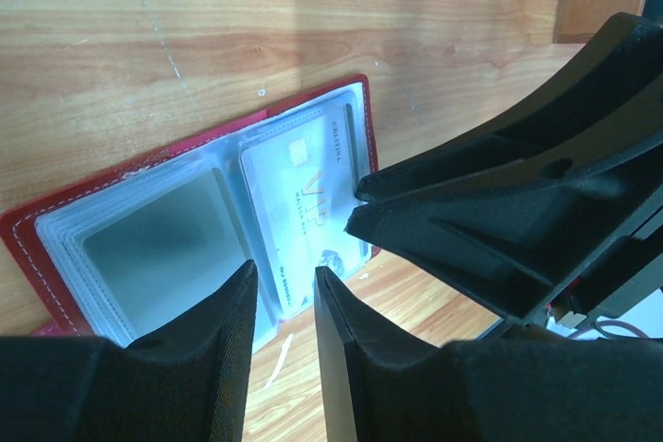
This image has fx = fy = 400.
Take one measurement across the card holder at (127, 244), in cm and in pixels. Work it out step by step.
Physical size ≈ 13.6 cm
Edge pixels: (49, 309), (352, 193)
Apparent size = √((352 − 49)² + (309 − 193)²) = 324 px
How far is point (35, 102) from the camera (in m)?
0.12
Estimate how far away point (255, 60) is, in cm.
15.5
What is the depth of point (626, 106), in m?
0.12
